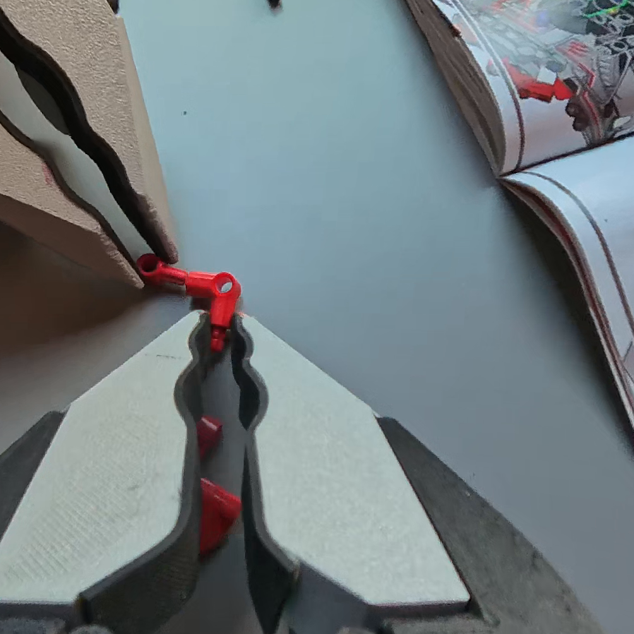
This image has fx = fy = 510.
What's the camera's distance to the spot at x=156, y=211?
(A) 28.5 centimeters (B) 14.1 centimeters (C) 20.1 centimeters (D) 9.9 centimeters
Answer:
B
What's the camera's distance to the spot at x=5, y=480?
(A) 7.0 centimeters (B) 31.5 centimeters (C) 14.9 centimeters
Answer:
A
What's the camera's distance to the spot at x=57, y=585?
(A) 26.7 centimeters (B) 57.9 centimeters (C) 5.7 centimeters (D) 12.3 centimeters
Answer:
C
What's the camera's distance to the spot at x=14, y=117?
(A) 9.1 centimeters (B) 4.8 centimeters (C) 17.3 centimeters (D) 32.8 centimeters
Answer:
C
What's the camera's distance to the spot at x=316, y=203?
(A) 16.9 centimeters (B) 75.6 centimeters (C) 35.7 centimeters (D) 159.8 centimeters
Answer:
A
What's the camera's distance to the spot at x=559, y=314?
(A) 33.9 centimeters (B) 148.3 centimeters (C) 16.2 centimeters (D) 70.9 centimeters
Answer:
C
